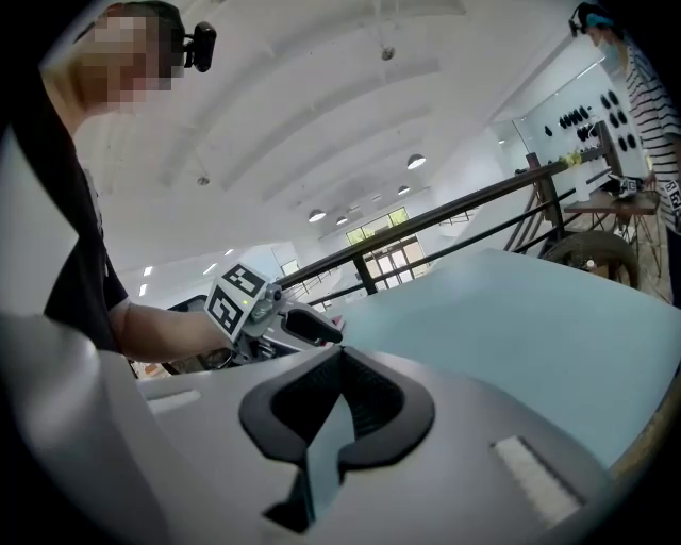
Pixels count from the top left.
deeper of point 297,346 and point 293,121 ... point 293,121
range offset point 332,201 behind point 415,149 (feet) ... 5.7
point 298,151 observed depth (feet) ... 11.1
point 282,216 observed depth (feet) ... 18.8
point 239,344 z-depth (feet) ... 0.6
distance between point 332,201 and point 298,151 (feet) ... 10.1
